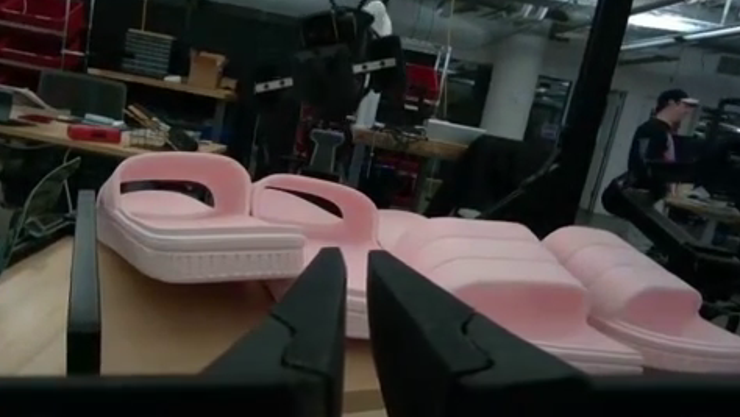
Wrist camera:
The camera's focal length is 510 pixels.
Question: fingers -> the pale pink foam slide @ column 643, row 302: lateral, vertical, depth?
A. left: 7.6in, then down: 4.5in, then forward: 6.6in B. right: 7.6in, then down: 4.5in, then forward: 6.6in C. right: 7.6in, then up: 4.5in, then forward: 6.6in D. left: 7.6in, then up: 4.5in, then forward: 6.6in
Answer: B

